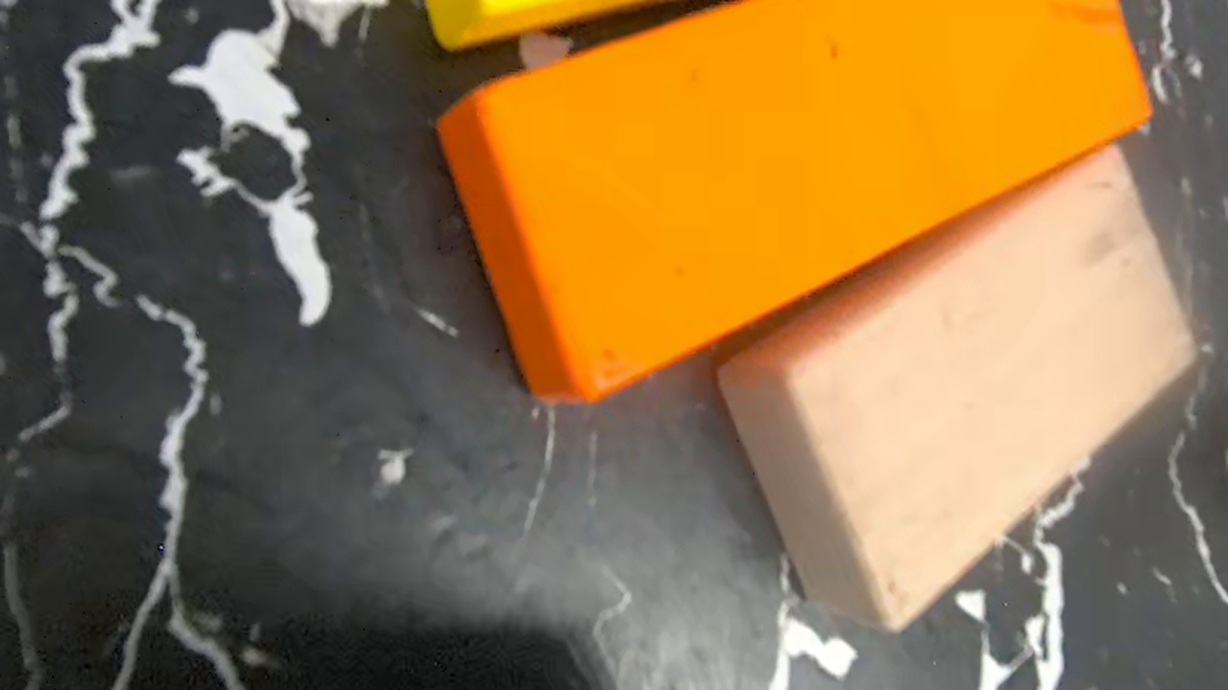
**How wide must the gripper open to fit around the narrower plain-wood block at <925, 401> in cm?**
3.0 centimetres

